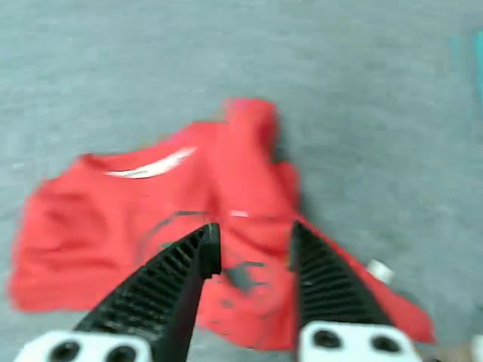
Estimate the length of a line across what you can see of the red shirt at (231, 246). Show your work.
Actual span ≈ 21.1 cm
Edges: (217, 333), (255, 100)
Span in pixels = √((255 - 217)² + (333 - 100)²) = 236 px
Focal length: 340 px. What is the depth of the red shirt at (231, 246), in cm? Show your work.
Depth = focal length · actual span / span in pixels = 340 · 21.1 / 236 = 30.4 cm
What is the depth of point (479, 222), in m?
0.318
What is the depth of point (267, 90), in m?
0.357
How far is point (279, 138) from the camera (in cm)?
34.5
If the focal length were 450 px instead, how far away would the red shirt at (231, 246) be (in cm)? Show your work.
Depth = focal length · actual span / span in pixels = 450 · 21.1 / 236 = 40.2 cm
